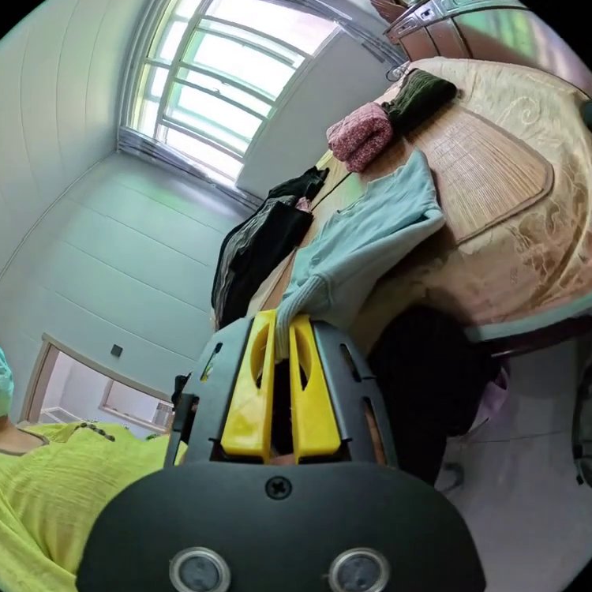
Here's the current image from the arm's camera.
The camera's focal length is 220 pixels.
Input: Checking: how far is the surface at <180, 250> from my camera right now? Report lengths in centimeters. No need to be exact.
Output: Its depth is about 249 centimeters.
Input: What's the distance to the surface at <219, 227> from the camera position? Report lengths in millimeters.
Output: It's about 2912 millimeters away.
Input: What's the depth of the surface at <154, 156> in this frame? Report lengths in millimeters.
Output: Its depth is about 2487 millimeters.
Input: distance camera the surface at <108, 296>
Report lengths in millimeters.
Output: Close to 1837 millimeters.
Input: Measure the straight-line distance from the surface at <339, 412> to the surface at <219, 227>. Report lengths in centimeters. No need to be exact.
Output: It comes to 321 centimeters.
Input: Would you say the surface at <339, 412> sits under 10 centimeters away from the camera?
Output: yes
